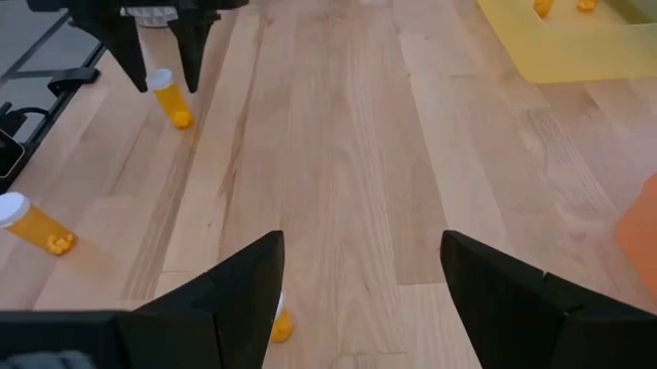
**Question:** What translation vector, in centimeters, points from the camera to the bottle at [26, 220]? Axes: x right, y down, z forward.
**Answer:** (-22.4, 2.5, 24.3)

